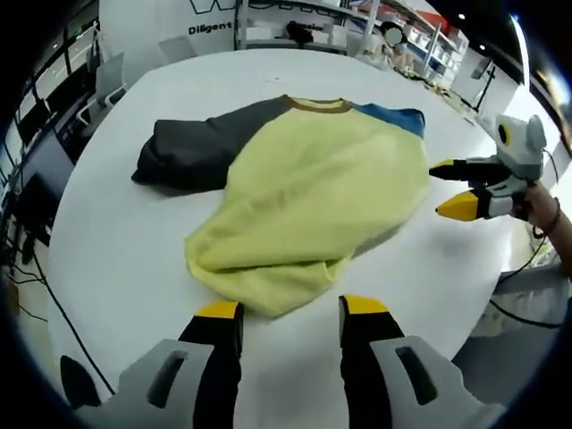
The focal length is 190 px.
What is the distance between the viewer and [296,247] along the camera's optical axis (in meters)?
0.136

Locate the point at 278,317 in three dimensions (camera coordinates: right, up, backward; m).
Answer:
(-0.009, -0.076, -0.124)

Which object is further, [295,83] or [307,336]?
[295,83]

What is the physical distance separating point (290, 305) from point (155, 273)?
11.6 centimetres

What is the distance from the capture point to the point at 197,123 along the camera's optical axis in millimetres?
221

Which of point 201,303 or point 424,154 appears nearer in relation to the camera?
point 201,303

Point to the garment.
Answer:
(313, 201)

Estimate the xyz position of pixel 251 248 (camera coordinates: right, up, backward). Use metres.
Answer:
(-0.027, -0.024, -0.129)

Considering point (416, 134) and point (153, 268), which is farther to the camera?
point (416, 134)

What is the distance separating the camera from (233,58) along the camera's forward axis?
1.698 feet

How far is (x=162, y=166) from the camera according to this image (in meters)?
0.158

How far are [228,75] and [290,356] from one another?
0.560 m

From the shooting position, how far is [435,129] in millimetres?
375

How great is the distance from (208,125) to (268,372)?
0.286m

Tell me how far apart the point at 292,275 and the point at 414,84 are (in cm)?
130.8

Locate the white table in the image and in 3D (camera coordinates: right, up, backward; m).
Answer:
[134,259], at (-0.144, -0.042, -0.128)

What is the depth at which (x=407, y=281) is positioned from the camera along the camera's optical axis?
147mm

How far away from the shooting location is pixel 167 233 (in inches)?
5.79

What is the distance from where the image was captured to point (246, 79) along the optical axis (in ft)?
1.182
